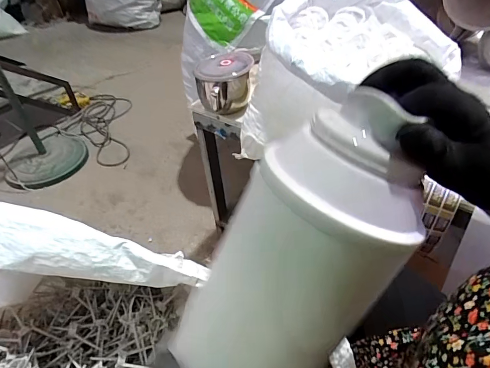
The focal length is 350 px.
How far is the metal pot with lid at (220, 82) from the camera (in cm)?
88.3
